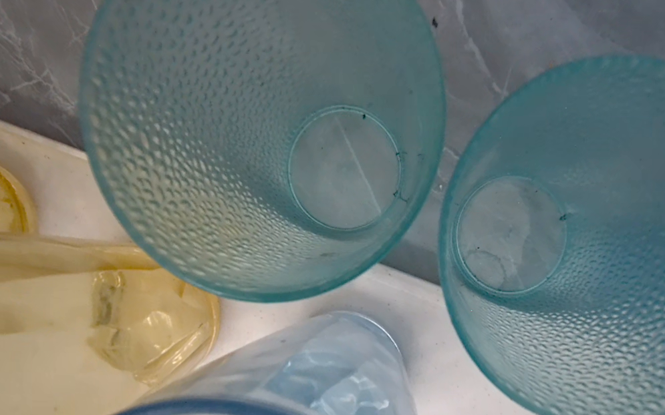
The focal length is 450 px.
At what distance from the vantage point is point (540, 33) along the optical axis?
203 millimetres

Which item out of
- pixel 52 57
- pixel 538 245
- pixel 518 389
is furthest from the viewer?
pixel 52 57

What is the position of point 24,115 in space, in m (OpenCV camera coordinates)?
(-0.137, -0.037, 0.248)

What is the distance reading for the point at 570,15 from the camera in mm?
201

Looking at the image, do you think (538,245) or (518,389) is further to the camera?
(538,245)

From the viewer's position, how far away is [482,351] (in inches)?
3.79

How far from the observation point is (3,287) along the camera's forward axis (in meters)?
0.120

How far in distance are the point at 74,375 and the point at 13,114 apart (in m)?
0.165

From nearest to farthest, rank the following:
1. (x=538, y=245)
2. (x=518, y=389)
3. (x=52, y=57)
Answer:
(x=518, y=389) → (x=538, y=245) → (x=52, y=57)

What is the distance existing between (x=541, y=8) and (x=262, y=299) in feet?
0.598

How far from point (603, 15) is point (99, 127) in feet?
0.672

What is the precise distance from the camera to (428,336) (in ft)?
0.673

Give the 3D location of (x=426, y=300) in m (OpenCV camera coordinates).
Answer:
(0.044, 0.041, 0.205)

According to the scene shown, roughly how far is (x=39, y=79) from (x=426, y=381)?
0.222 metres

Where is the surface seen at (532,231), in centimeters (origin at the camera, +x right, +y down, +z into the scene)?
(9.5, 1.0, 20.0)

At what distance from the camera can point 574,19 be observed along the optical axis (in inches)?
7.90

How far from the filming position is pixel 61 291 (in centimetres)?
13.6

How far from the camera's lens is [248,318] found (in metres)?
0.222

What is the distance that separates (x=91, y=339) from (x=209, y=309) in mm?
79

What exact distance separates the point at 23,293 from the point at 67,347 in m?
0.016

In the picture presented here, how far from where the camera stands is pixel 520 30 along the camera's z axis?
0.205m

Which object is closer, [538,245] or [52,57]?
[538,245]
